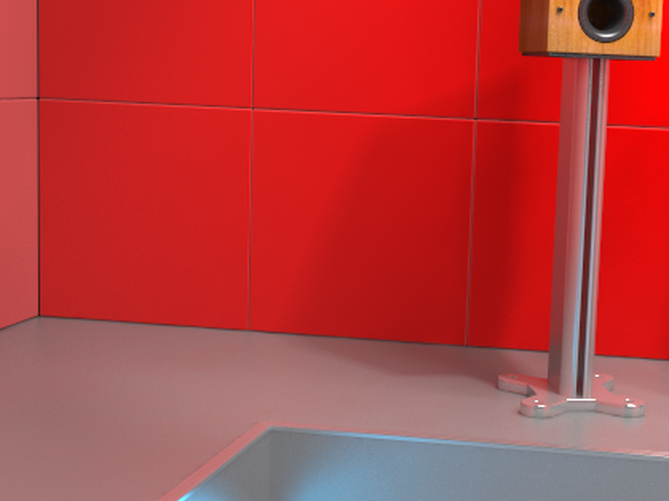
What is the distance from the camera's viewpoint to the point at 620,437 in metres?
2.36

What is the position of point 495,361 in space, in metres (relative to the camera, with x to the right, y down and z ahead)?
(0.34, 0.23, 2.96)

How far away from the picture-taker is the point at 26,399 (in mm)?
2564

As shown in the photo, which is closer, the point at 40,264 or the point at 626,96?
the point at 626,96

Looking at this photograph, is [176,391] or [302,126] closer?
[176,391]

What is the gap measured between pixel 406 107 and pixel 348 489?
101 centimetres

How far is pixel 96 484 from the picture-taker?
6.78 ft

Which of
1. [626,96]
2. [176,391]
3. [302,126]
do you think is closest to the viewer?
[176,391]

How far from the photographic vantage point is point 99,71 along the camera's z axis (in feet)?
10.7

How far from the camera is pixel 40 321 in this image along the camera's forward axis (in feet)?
10.8

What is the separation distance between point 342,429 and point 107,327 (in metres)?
1.02

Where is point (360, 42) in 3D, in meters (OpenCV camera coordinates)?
(0.06, -0.45, 3.09)

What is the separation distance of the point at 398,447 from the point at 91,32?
1368 mm

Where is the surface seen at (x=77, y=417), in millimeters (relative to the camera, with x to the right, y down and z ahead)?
(-429, 282, 2447)

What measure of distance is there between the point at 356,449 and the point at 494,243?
838 millimetres

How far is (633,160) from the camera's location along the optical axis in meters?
2.97

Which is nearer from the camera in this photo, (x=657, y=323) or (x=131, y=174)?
(x=657, y=323)

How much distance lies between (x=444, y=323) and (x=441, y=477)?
812mm

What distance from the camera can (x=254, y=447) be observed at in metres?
2.32

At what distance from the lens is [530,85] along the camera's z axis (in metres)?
3.01

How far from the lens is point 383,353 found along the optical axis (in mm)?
3021

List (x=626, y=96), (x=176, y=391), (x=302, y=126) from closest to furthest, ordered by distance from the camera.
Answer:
(x=176, y=391) → (x=626, y=96) → (x=302, y=126)

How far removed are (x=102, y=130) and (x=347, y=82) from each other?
57cm
